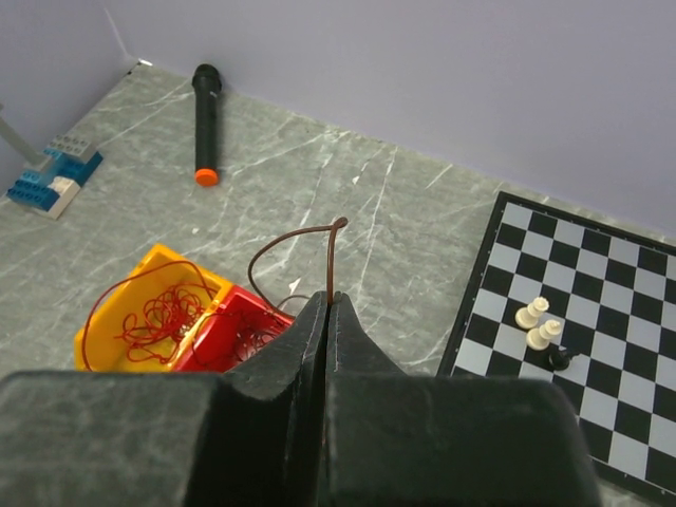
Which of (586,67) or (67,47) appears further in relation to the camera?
(67,47)

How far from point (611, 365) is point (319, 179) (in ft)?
1.506

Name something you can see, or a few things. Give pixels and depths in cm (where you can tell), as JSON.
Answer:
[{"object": "thin dark brown cable", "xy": [331, 259]}, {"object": "red plastic bin", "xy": [238, 338], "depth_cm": 52.1}]

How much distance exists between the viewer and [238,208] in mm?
628

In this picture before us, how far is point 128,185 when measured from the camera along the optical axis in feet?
2.162

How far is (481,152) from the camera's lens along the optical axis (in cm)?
61.2

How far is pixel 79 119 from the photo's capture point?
0.774m

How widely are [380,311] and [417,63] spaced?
0.328 meters

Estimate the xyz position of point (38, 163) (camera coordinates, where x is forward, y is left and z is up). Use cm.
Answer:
(62.5, 46.7, 13.4)

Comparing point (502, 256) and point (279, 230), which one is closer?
point (502, 256)

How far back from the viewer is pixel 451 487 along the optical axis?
29 mm

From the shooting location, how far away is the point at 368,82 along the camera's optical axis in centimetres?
60.6

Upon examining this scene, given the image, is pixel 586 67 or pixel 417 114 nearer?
pixel 586 67

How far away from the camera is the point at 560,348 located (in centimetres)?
48.6

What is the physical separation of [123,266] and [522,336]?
544 mm

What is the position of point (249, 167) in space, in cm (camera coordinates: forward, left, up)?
(66.5, 15.4, 13.4)

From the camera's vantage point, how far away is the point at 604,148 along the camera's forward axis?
0.517 metres

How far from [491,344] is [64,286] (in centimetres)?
57.8
